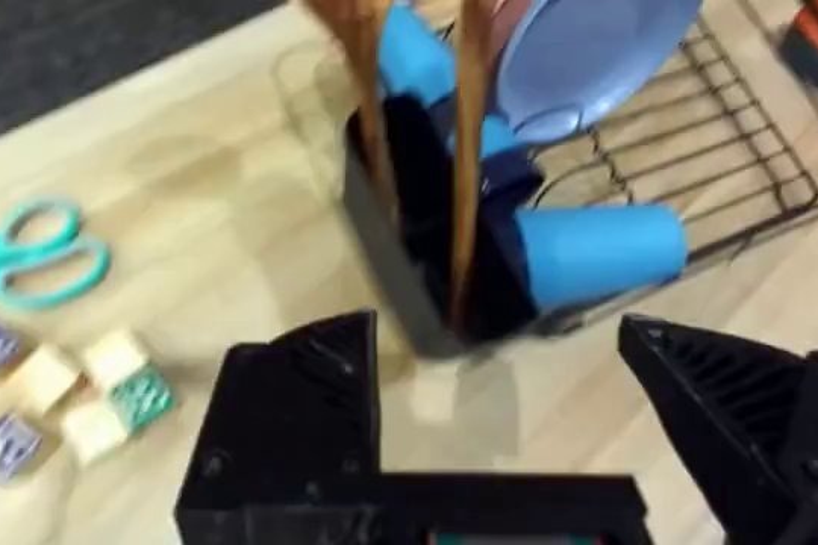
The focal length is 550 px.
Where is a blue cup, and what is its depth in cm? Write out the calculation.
Location: (602, 249)
Endpoints: (528, 263), (684, 235)
Apparent span = √((684 − 528)² + (263 − 235)²) = 158 px
True span ≈ 10.3 cm
Distance from the camera = focal length × true span / apparent span = 550 × 10.3 / 158 = 35.9 cm
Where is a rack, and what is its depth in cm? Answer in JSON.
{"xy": [685, 137], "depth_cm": 51.5}
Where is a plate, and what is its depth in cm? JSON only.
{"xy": [586, 61], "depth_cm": 43.4}
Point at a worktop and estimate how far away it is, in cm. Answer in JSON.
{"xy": [200, 197], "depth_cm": 41.3}
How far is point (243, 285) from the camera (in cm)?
39.9
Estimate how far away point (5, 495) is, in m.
0.336
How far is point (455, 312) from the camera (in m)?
0.282
